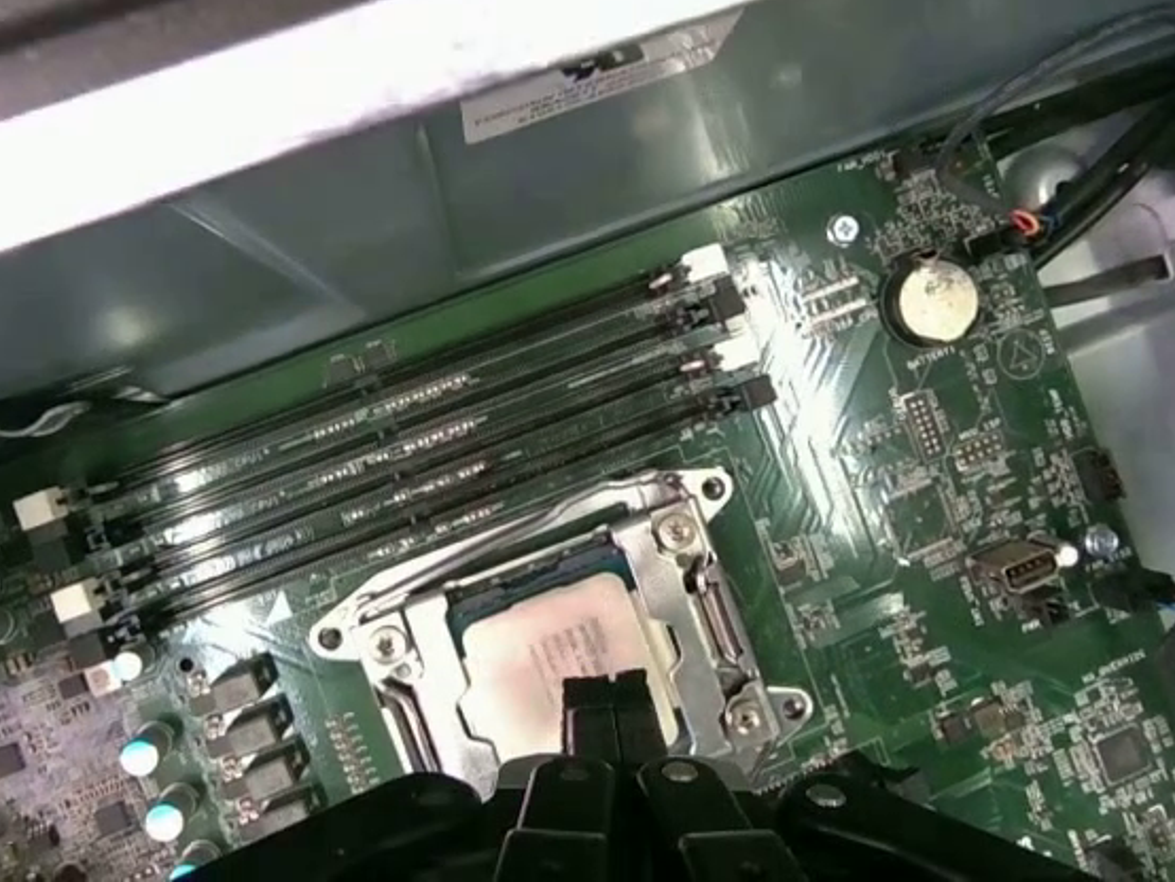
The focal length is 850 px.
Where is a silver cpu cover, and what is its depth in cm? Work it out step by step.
Position in the image: (599, 586)
Edge pixels: (386, 715), (732, 607)
Size in pixels = sqrt((732 - 386)^2 + (715 - 607)^2) = 362 px
Physical size ≈ 8.2 cm
Depth = focal length * physical size / size in pixels = 850 * 8.2 / 362 = 19.3 cm
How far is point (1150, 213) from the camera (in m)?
0.231
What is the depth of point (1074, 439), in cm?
20.8
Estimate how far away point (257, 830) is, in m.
0.187
